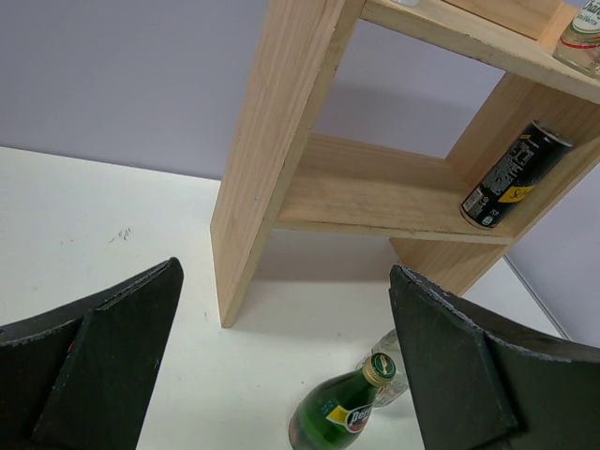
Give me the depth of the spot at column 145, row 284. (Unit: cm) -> 11.8 cm.
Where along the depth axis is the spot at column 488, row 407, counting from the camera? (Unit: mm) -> 71 mm.
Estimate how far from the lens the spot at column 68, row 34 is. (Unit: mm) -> 521 mm.
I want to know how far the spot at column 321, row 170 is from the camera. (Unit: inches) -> 19.0 in.
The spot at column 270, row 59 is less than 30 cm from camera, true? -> No.
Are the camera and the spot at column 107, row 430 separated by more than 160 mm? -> No.
